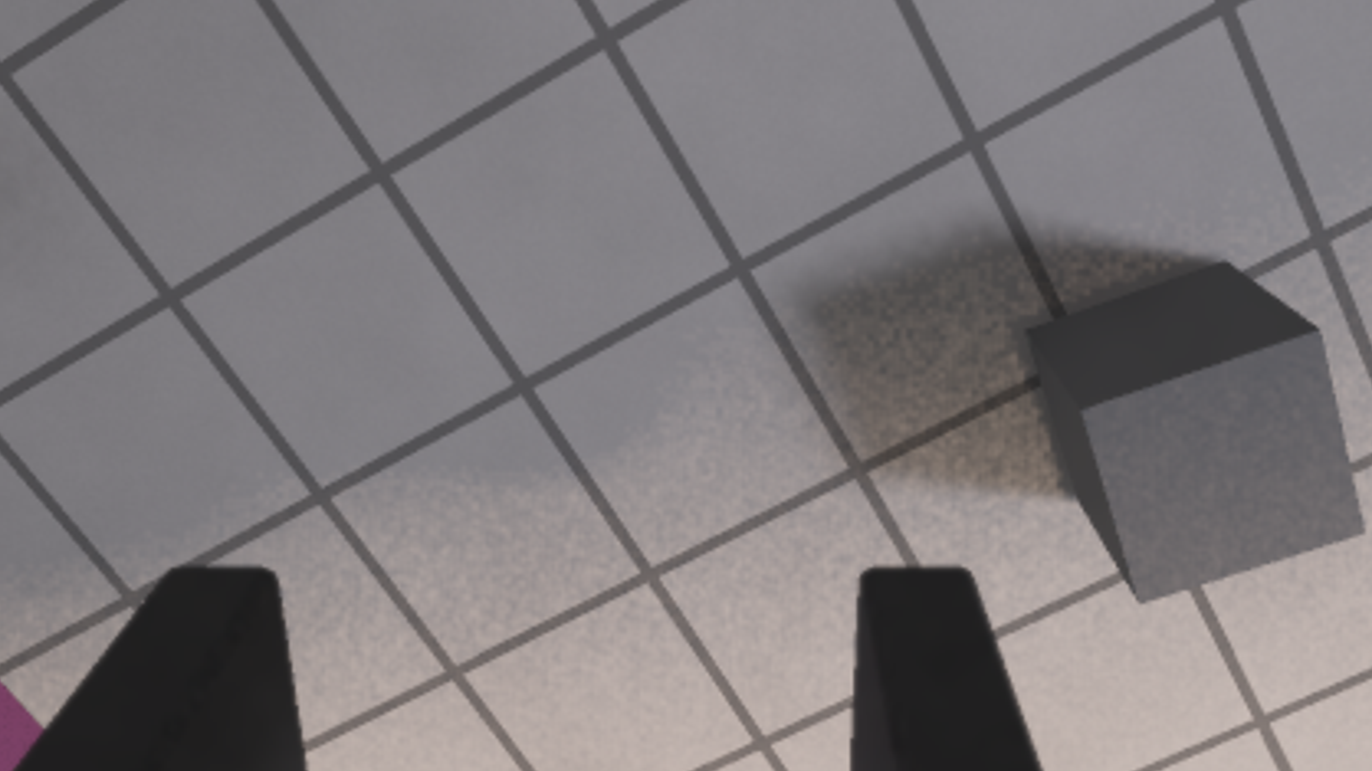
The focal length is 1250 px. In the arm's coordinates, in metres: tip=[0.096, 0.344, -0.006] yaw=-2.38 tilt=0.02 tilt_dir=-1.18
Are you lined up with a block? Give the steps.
Block: pixel (1199, 428)
Going straight down, the gripper lands at: (640, 290)
Offset right in the picture ~ 0.067 m
Offset up in the picture ~ -0.008 m
Picture right, in the arm's axes = (cos(yaw), sin(yaw)) = (cos(-2.38), sin(-2.38)) = (-0.724, -0.690)
Picture up, in the arm's axes = (-sin(yaw), cos(yaw)) = (0.690, -0.724)
Move = offset right * picture right + offset up * picture up = 0.067 * (-0.724, -0.690) + (-0.008) * (0.690, -0.724) = (-0.054, -0.040) m
Target = tip + move = (0.096, 0.344) + (-0.054, -0.040) = (0.042, 0.304) m
Distance to move = sqrt((-0.054)**2 + (-0.040)**2) = 0.067 m
Lined up (within 0.02 m)? 0.067 >= 0.02, so no
